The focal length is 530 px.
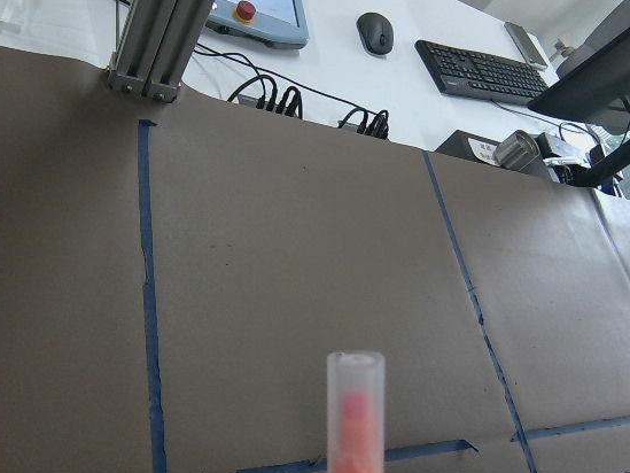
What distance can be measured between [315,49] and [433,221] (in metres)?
0.43

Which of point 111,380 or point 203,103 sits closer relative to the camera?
point 111,380

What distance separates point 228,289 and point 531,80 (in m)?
1.14

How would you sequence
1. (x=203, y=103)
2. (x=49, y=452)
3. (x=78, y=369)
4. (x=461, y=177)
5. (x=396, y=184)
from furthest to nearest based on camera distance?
(x=461, y=177)
(x=396, y=184)
(x=203, y=103)
(x=78, y=369)
(x=49, y=452)

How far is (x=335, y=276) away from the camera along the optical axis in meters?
0.56

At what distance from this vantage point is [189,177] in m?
0.53

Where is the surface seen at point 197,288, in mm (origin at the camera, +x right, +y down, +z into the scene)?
(-104, 46, 473)

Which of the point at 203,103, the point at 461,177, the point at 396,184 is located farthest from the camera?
the point at 461,177

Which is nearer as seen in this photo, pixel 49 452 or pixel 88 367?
pixel 49 452

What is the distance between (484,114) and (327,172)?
0.65 m

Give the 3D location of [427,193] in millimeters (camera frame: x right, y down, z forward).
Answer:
(152, -58, 721)

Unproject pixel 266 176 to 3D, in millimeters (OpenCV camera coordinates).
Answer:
(-53, -66, 585)

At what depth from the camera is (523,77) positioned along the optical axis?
4.319ft

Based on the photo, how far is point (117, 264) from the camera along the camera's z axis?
0.45 metres

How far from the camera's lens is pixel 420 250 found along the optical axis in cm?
65.4

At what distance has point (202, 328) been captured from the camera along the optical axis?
0.46 m

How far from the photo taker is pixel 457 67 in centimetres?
116.0

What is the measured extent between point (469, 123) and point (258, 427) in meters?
0.85

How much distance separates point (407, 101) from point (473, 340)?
0.55 metres

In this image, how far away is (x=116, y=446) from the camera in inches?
14.84

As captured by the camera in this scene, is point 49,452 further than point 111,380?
No

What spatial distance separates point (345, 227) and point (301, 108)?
0.625 ft

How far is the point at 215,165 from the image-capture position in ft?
1.82
